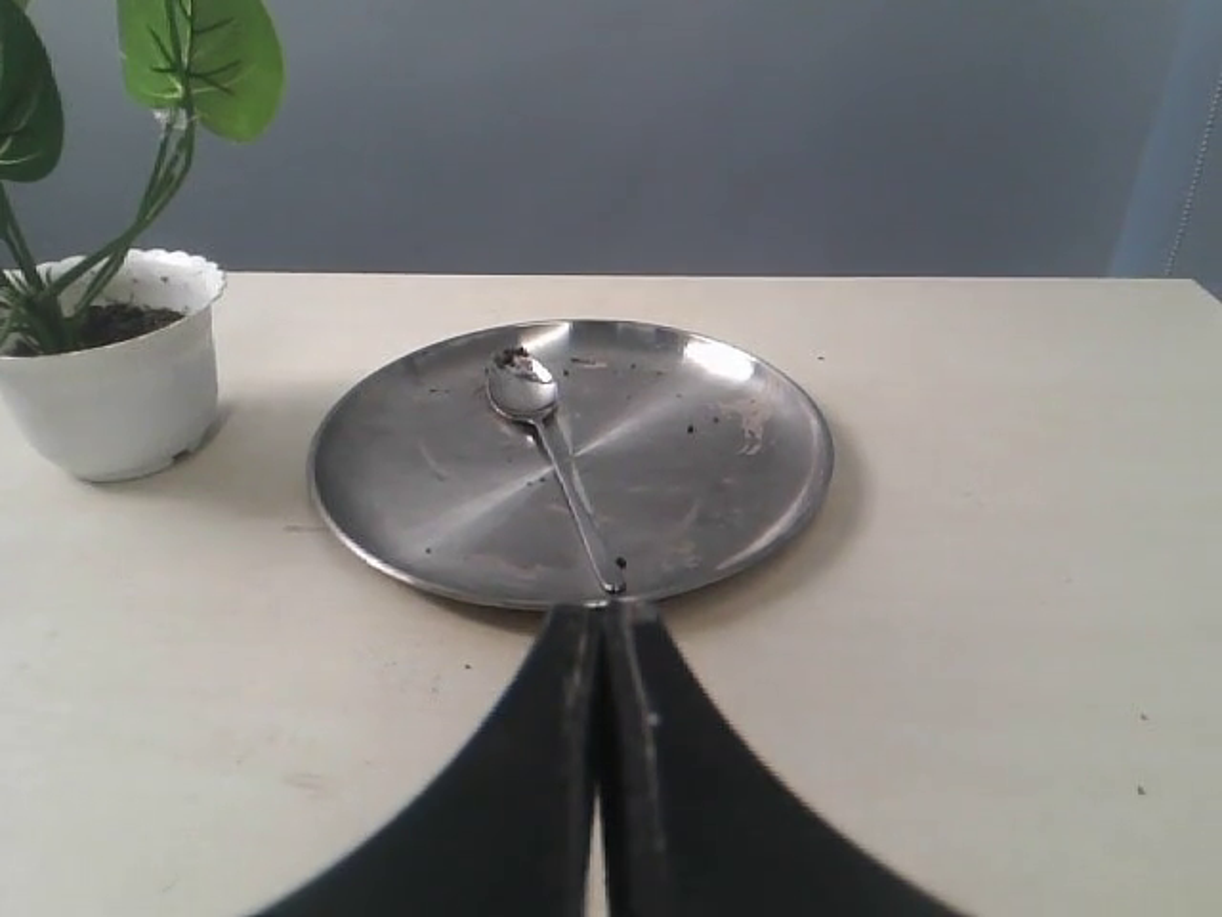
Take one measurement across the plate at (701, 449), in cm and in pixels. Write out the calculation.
True size ≈ 25.4 cm
Edges: (312, 484), (832, 441)
Size in pixels = √((832 - 312)² + (484 - 441)²) = 522 px
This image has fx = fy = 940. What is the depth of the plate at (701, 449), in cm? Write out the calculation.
Depth = focal length · true size / size in pixels = 940 · 25.4 / 522 = 45.7 cm
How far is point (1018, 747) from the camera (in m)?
0.329
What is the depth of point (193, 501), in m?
0.459
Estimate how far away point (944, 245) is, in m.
0.952
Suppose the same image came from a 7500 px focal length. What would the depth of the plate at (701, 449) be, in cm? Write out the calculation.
Depth = focal length · true size / size in pixels = 7500 · 25.4 / 522 = 364.9 cm
